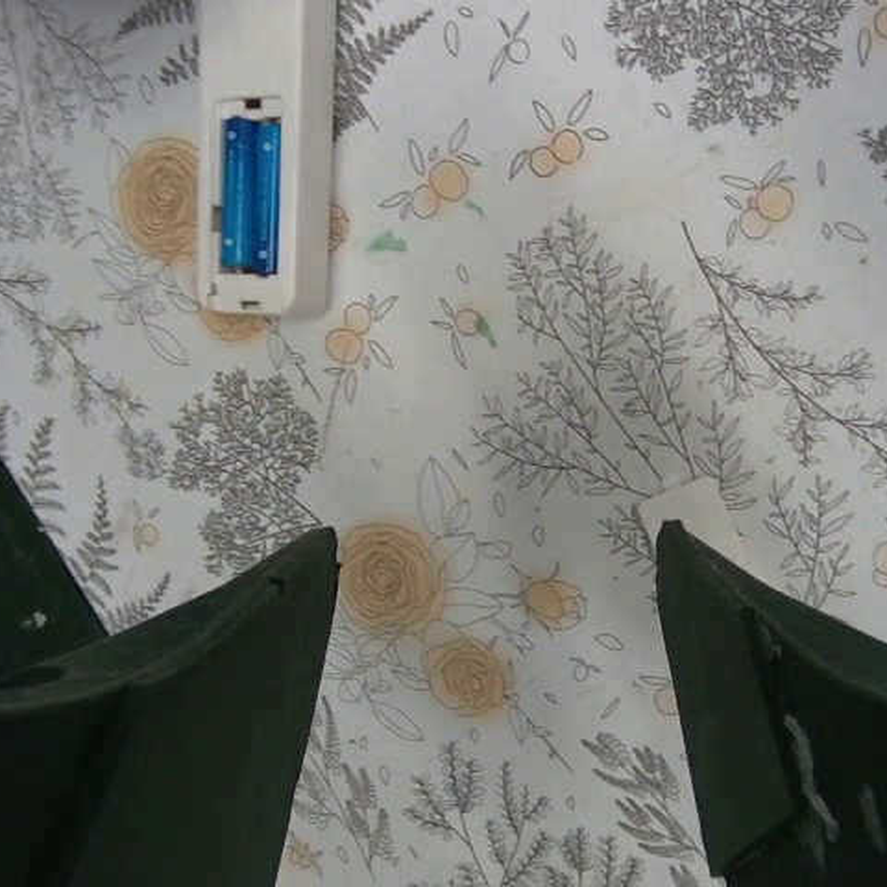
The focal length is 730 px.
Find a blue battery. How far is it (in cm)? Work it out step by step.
Position in the image: (270, 130)
Opposite edges: (266, 274), (269, 123)
Span in the image = √((269 - 266)² + (274 - 123)²) = 151 px
Real span ≈ 4.3 cm
Distance from the camera = focal length × real span / span in the image = 730 × 4.3 / 151 = 20.8 cm
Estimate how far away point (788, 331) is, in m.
0.204
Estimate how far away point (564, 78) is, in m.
0.209
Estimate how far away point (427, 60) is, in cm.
21.7
